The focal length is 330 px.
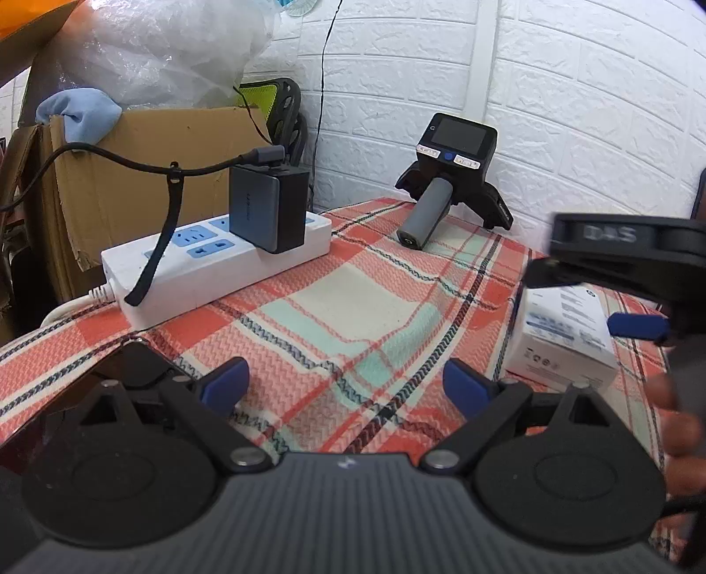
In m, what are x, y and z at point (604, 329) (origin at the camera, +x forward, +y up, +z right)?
(0.180, -0.032, 0.187)

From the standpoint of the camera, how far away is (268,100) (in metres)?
0.51

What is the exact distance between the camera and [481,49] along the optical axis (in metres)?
0.36

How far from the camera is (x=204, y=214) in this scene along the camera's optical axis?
0.38m

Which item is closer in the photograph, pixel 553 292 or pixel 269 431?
pixel 269 431

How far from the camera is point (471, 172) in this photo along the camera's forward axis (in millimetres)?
328

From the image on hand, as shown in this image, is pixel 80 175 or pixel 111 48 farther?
pixel 111 48

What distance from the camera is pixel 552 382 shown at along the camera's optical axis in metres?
0.17

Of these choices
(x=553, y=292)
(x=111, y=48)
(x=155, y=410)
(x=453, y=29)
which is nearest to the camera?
(x=155, y=410)

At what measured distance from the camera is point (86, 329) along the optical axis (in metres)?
0.16

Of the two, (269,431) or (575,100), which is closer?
(269,431)

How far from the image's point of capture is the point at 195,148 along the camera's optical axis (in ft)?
1.15

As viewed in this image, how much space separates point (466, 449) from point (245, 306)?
171mm

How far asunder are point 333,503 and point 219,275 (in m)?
0.18

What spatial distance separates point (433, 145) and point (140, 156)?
0.33 m

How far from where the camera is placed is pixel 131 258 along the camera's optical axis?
18.9 centimetres

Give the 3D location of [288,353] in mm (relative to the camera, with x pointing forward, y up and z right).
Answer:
(174, -36, -30)

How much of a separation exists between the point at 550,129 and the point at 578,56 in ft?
0.42

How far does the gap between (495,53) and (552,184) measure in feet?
0.69

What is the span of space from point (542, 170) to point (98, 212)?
545 mm

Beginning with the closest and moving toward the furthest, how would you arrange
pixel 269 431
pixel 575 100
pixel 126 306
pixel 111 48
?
pixel 269 431, pixel 126 306, pixel 111 48, pixel 575 100

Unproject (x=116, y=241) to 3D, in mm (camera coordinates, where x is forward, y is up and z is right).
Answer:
(274, 44, -230)

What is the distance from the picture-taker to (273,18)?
42.2 cm
